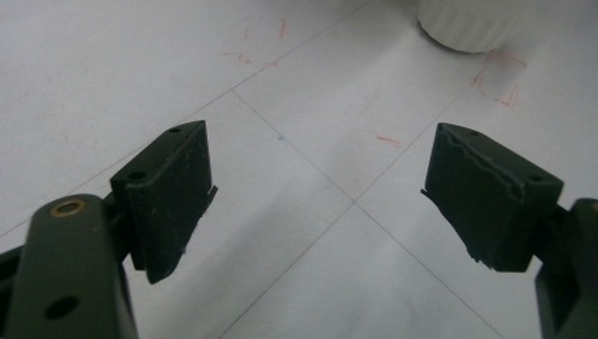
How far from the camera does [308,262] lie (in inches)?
5.24

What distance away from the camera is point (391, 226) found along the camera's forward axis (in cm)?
14.3

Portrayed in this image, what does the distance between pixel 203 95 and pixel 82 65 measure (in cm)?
7.3

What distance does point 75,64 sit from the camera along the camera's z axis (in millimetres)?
174

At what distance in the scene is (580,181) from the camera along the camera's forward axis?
0.530ft

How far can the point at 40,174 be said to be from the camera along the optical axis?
14.2 cm

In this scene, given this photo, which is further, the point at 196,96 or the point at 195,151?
the point at 196,96

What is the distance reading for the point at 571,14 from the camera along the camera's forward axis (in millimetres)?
227

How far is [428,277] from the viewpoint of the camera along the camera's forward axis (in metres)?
0.133

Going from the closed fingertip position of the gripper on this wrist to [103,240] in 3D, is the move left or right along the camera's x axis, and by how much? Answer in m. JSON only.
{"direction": "left", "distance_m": 0.044}

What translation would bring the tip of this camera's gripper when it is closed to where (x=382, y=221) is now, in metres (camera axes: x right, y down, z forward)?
(0.035, 0.029, 0.037)

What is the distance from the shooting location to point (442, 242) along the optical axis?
5.56 inches

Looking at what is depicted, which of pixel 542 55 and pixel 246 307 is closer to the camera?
pixel 246 307

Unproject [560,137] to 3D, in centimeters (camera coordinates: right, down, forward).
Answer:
(15.0, -1.8, 17.4)

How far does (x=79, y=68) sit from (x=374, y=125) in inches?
6.69

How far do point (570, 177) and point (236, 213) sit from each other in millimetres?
176

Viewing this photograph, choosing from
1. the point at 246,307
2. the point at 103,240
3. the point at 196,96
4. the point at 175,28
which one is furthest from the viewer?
the point at 175,28

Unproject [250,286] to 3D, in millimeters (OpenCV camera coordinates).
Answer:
(-20, 48, 127)

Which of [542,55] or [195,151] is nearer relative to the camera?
[195,151]

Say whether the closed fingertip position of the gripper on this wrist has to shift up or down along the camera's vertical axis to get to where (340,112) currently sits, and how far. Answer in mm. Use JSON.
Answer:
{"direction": "up", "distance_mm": 28}

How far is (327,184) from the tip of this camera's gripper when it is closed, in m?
0.046

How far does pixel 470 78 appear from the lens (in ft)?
0.628

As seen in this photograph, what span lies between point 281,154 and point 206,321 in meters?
0.082

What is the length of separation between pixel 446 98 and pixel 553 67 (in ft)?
0.280

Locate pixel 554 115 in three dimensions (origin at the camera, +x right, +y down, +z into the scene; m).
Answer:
(0.153, -0.033, 0.182)

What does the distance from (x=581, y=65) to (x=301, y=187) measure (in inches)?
8.25

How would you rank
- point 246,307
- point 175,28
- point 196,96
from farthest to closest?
point 175,28
point 196,96
point 246,307
